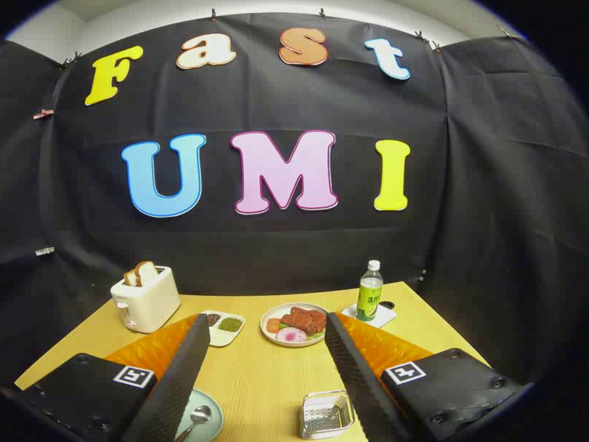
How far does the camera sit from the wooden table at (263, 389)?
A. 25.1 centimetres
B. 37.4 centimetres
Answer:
B
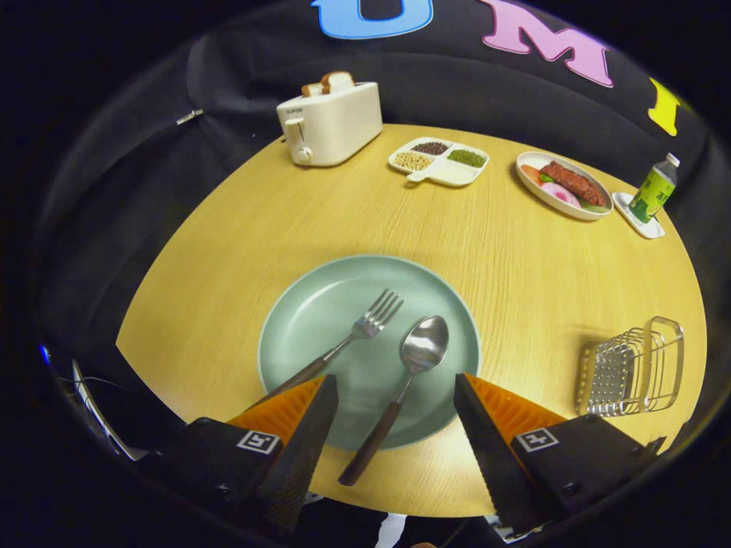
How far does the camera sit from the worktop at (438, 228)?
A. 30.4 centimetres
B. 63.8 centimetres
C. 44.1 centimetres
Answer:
A
